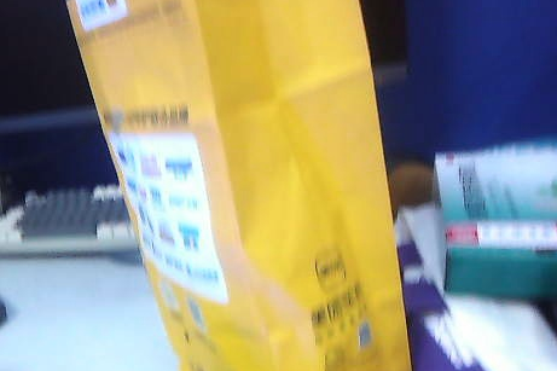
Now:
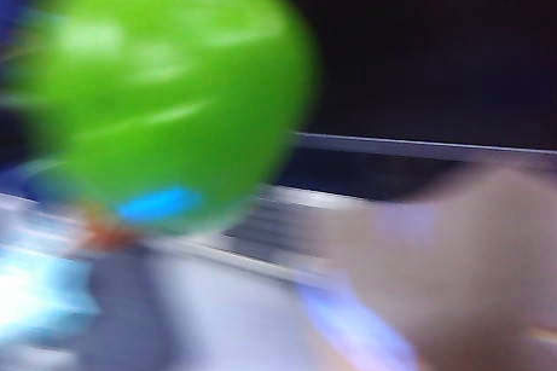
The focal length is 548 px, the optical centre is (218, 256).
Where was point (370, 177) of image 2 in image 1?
hidden
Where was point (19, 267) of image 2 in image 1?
out of view
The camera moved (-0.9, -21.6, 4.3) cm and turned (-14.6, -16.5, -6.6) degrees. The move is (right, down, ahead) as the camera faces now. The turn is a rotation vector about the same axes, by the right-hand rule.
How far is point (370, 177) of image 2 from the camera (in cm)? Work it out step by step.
Same point in image 1: hidden, so can't triangulate
Estimated depth ≈ 65.0 cm
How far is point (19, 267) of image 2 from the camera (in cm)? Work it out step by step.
Same point in image 1: out of view, so can't triangulate
Estimated depth ≈ 68.0 cm
